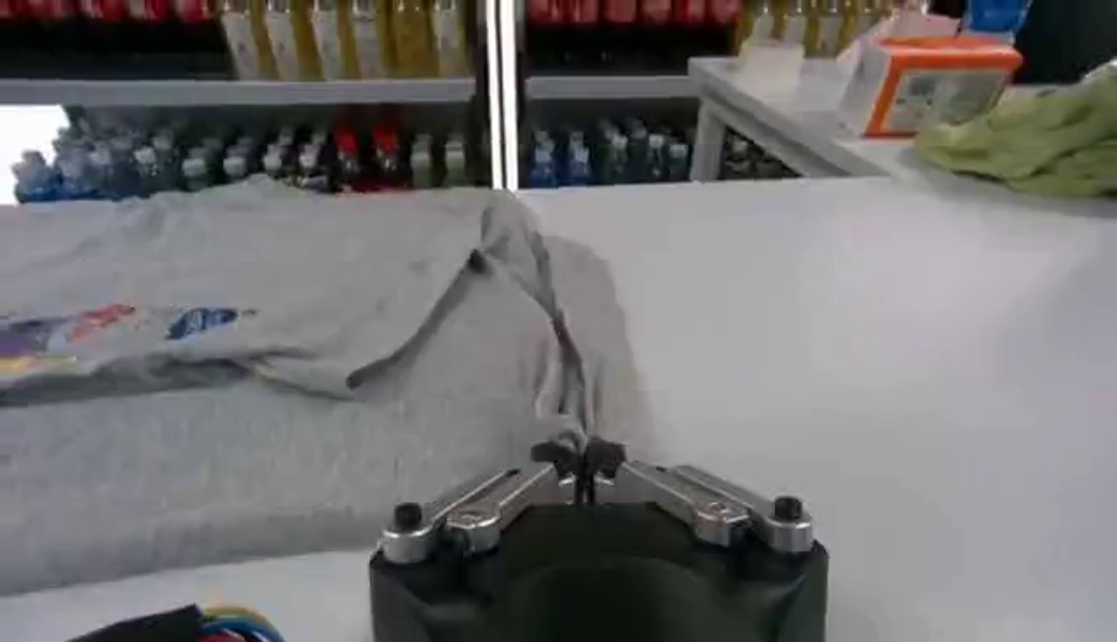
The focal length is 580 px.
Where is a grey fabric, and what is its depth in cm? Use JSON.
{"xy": [234, 466], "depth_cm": 22.9}
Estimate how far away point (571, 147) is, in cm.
126.3
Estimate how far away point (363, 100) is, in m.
1.080
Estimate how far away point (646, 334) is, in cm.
31.4
